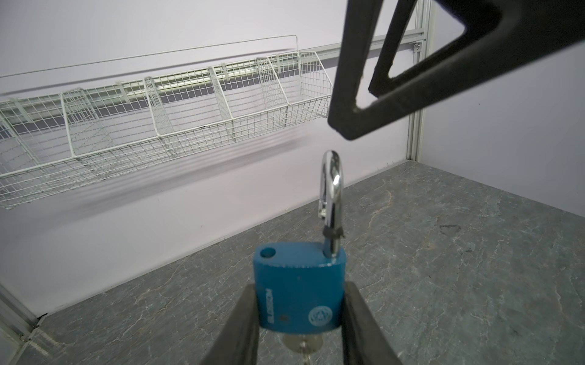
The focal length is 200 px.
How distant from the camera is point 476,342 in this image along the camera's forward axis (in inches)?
11.23

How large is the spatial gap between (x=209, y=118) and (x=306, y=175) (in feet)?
1.049

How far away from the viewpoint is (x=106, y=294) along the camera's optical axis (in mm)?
475

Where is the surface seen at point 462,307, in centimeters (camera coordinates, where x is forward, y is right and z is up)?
(32.6, 26.5, -19.0)

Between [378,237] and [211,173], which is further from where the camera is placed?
[211,173]

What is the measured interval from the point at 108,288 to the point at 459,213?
2.840 ft

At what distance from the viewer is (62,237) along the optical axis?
1.475ft

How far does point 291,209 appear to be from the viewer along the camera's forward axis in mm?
644

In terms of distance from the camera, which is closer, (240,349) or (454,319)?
(240,349)

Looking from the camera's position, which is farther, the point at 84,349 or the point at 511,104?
the point at 511,104

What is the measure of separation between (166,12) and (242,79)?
170 mm

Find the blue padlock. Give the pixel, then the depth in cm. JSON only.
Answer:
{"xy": [297, 284], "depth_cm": 7.9}

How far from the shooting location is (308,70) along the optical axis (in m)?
0.546

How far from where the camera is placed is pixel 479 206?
51.1 cm

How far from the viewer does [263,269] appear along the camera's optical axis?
0.260 feet

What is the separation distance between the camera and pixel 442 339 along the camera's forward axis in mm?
295

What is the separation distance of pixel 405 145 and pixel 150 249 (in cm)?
90.9

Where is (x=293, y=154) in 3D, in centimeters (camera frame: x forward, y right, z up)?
(62.5, -0.7, 7.2)
